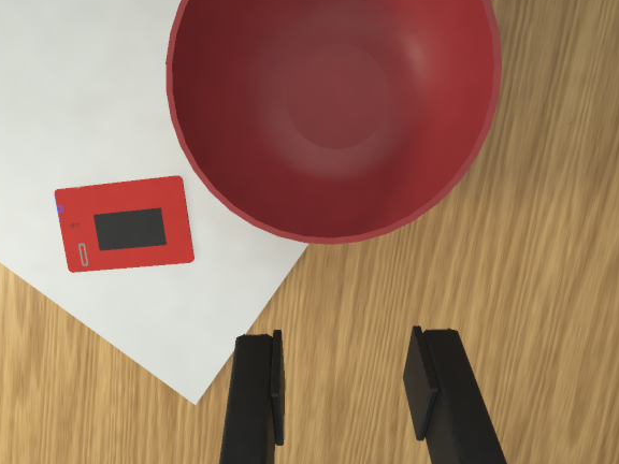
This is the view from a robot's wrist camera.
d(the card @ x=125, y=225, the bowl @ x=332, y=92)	15 cm
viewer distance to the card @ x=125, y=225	28 cm
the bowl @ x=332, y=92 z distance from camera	24 cm
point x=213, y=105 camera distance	23 cm
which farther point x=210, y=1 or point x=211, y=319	point x=211, y=319
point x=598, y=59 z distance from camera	22 cm
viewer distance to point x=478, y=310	25 cm
